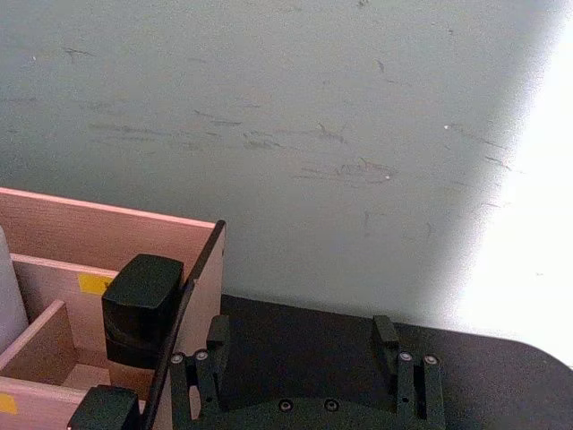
Could you estimate how far the black block near (x=141, y=308) is from the camera (mm)? -> about 153 mm
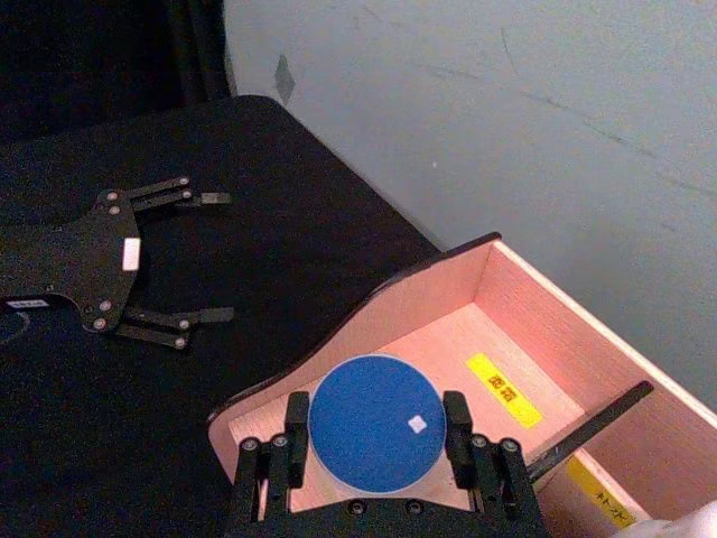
Could you estimate how far the upright blue-lidded jar near (x=374, y=425) is from the camera (mm)? -> about 153 mm
